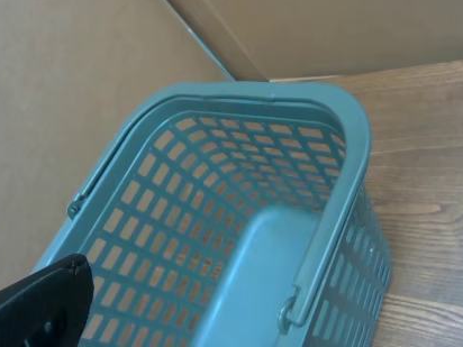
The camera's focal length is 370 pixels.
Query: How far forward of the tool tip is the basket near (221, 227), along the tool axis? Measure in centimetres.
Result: 35.1 cm in the pointing direction.
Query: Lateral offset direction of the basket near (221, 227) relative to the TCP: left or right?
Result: Left for the basket near (221, 227).
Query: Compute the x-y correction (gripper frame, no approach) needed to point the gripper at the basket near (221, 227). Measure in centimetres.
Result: It's 7.9 cm to the left and 26.6 cm down.
